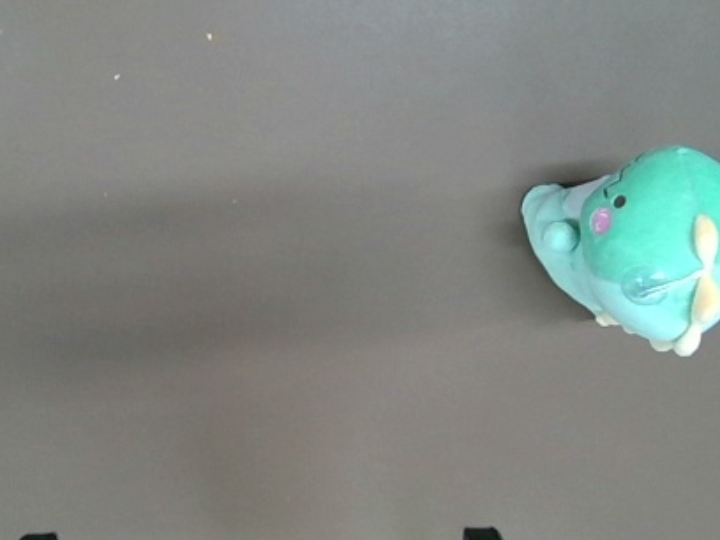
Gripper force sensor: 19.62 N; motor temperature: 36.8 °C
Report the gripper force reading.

19.62 N

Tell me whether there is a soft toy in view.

Yes, there is a soft toy in view.

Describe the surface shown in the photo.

It is a plain, smooth, grey-brown surface with a few tiny pale specks on it.

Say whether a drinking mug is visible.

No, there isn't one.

depth of the green plush dinosaur at (x=648, y=242)
Report lengths in mm. A rough figure will do.

425 millimeters.

Which has the lower depth value, the spot at pixel (x=673, y=233) or the spot at pixel (x=346, y=32)?

The spot at pixel (x=673, y=233).

